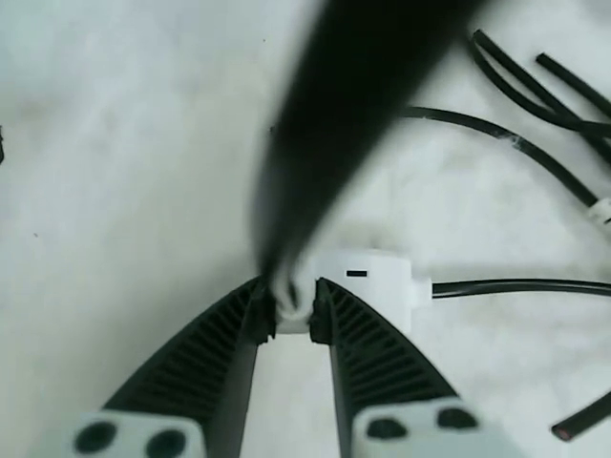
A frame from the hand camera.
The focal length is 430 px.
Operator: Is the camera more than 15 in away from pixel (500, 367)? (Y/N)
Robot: N
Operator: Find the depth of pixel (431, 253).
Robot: 6.4 in
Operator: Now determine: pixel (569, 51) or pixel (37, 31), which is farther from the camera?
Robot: pixel (37, 31)
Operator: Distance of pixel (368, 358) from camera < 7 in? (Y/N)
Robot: Y
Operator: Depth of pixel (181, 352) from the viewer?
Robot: 3.9 in
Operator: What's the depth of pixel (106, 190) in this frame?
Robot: 7.1 in
